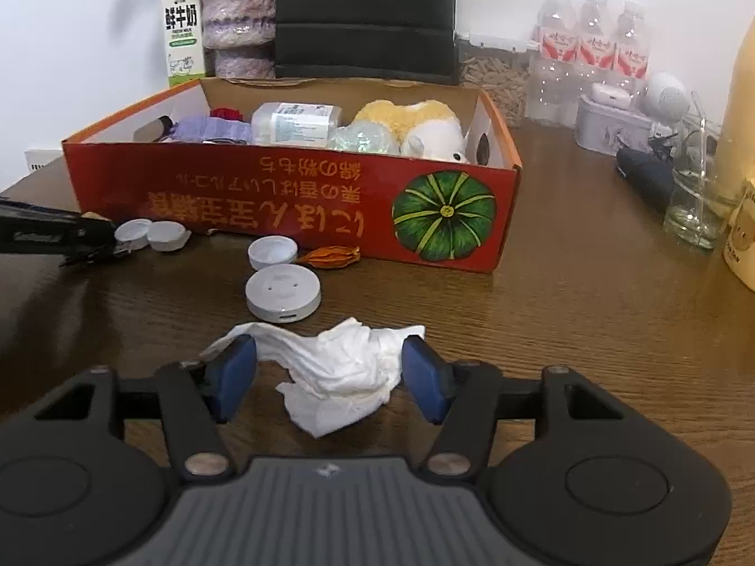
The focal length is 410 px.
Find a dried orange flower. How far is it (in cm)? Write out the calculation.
Position in the image: (333, 257)
Opposite edges: (297, 259), (360, 255)
Span in pixels = √((360 - 297)² + (259 - 255)²) = 63 px
True span ≈ 3.8 cm
Depth = focal length · true span / span in pixels = 410 · 3.8 / 63 = 24.7 cm
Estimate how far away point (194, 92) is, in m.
0.44
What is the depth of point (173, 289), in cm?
23.6
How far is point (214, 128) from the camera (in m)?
0.40
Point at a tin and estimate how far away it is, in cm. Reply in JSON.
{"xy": [611, 125], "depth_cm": 43.6}
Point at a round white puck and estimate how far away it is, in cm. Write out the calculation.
Position in the image: (283, 292)
Opposite edges: (246, 299), (321, 289)
Span in pixels = √((321 - 246)² + (299 - 289)²) = 76 px
True span ≈ 4.0 cm
Depth = focal length · true span / span in pixels = 410 · 4.0 / 76 = 21.6 cm
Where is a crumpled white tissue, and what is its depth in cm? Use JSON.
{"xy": [334, 364], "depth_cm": 14.4}
